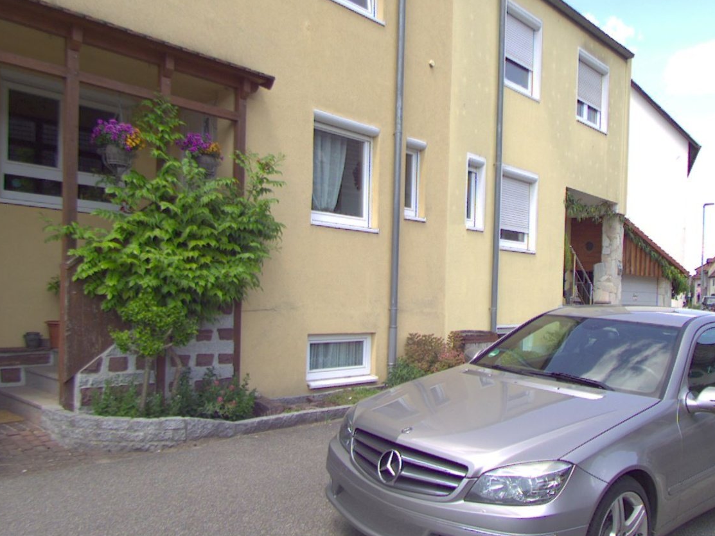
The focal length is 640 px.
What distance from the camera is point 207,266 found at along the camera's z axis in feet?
20.0

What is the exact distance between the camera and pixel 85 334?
18.9 feet

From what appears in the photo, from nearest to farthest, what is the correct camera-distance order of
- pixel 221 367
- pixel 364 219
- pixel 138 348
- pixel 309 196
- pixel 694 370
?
pixel 694 370
pixel 138 348
pixel 221 367
pixel 309 196
pixel 364 219

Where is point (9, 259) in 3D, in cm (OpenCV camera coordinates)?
(-362, -8, 683)

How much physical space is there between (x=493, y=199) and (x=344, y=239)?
11.6ft

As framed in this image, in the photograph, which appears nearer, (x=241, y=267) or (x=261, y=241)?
(x=241, y=267)

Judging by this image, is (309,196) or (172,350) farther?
(309,196)

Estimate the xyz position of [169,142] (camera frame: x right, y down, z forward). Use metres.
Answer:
(-1.82, -1.17, 6.38)

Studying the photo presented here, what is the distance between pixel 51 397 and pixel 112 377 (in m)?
0.56

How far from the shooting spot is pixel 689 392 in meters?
4.37

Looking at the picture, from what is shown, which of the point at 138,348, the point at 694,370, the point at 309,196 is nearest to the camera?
the point at 694,370

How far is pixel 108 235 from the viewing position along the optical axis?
18.7ft

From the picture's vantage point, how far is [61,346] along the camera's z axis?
5699 millimetres

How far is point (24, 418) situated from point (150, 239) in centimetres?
192

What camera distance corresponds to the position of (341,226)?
8.22m

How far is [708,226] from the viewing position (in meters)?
44.7

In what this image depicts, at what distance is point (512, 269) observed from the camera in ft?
36.7

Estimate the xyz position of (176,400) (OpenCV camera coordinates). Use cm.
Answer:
(-162, 114, 573)

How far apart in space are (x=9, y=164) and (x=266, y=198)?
296 centimetres

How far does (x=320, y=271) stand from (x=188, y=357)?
213 cm

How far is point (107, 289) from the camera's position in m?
5.71

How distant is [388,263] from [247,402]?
3212 mm

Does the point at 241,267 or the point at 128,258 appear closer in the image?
the point at 128,258
